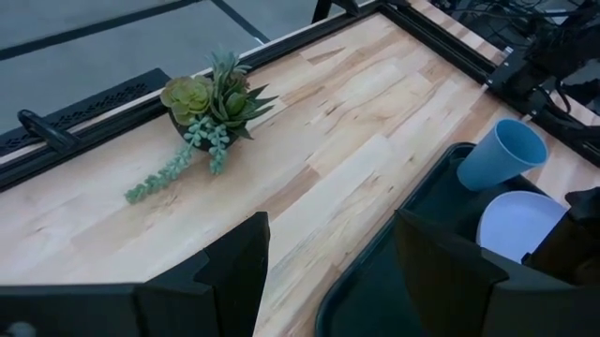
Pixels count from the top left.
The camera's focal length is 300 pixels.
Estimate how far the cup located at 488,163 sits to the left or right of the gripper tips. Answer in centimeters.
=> 26 cm right.
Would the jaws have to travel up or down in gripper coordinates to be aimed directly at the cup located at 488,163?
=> Down.
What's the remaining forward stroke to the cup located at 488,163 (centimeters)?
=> Around 33 cm.
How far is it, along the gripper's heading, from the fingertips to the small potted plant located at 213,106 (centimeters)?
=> Around 27 cm.
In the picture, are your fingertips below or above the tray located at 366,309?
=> Above.
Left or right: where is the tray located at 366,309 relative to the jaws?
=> Right.
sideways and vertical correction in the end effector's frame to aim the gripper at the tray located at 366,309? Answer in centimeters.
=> 7 cm right; 22 cm down.
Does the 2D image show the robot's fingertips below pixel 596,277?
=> No.
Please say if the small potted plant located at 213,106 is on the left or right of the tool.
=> Left.
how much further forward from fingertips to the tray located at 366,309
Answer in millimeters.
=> Around 188 mm.
